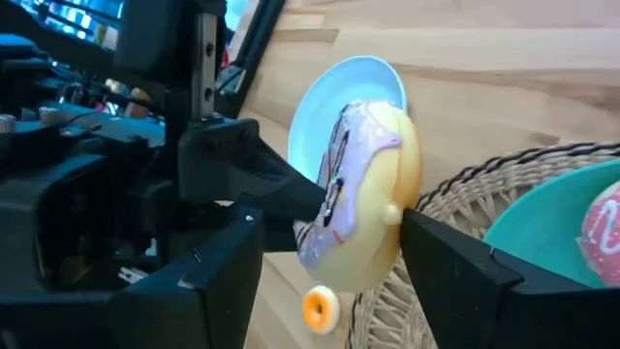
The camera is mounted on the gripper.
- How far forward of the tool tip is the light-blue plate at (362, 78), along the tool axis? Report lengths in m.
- 0.315 metres
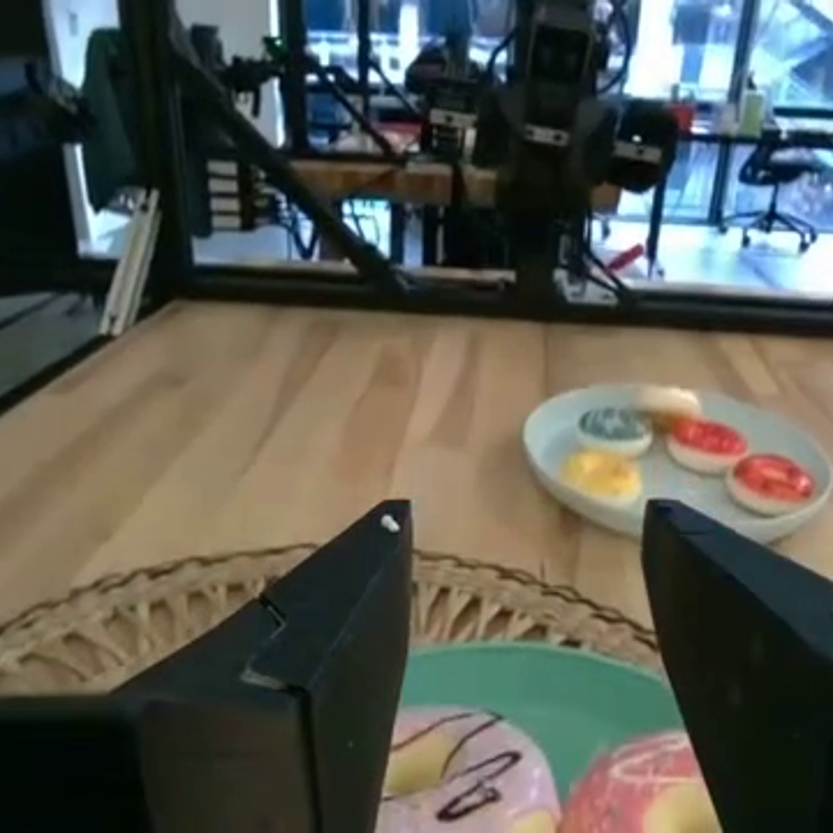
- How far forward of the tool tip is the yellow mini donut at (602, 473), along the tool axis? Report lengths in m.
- 0.290 metres
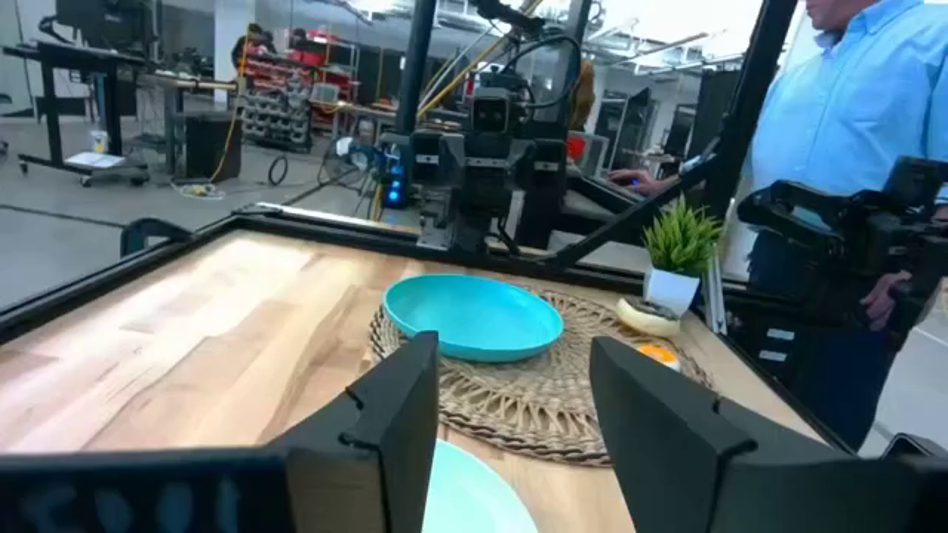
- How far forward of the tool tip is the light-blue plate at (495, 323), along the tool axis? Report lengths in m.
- 0.347 metres
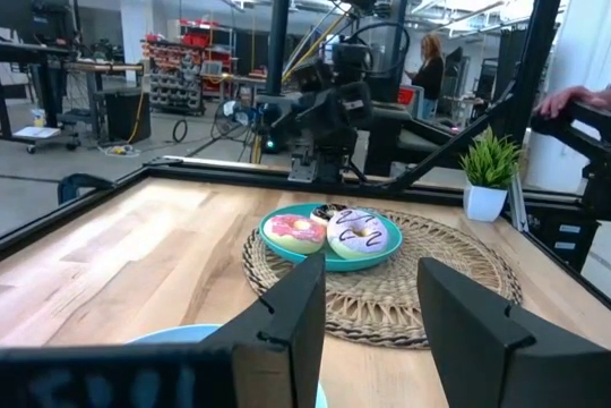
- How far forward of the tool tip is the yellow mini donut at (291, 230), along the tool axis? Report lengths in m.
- 0.317 metres
